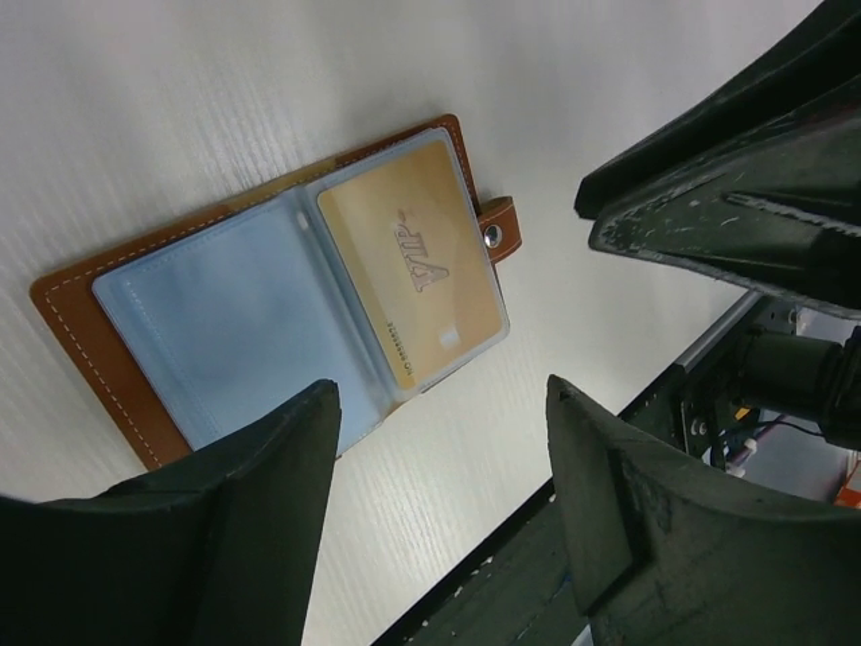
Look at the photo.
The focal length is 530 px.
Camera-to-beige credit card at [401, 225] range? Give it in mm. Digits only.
197

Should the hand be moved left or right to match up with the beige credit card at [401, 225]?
left

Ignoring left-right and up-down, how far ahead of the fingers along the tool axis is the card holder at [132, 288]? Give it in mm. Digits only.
20

